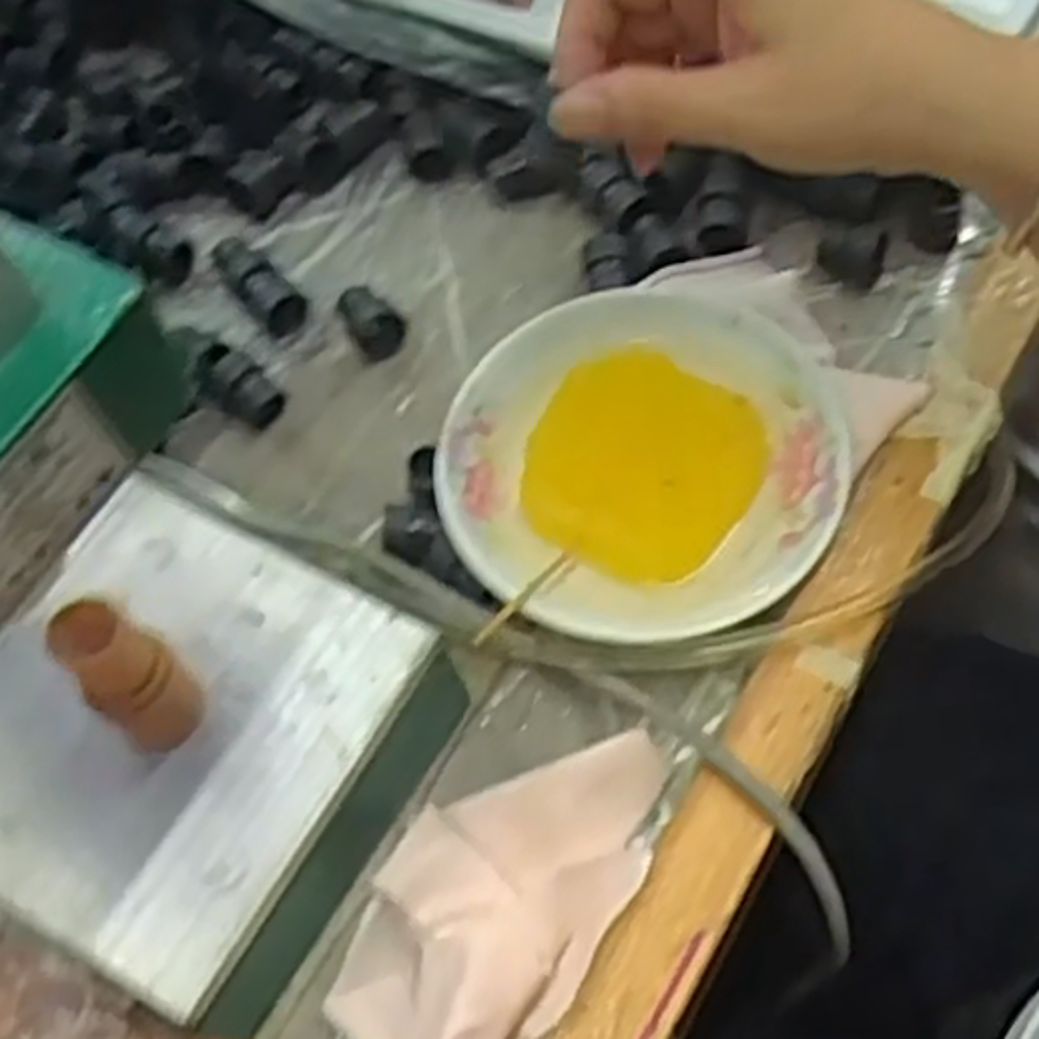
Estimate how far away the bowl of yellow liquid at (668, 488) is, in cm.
46.3
